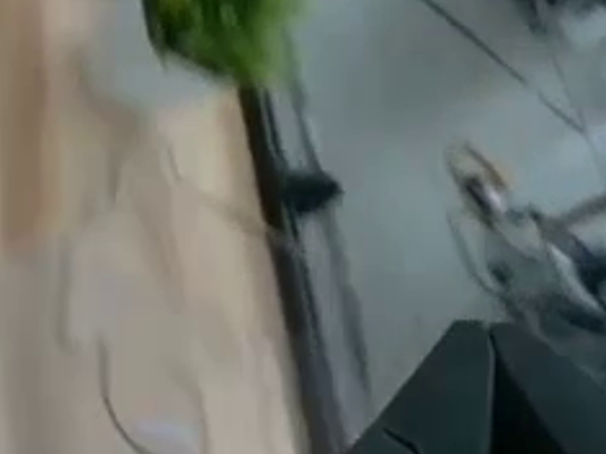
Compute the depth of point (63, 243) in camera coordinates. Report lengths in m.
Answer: 0.498m
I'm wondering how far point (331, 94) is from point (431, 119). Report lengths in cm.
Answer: 75.7cm
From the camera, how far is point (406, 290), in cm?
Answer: 261.3cm
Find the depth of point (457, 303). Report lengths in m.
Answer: 2.850m
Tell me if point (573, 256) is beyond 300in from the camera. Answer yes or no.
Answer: no
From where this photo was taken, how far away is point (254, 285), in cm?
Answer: 61.8cm
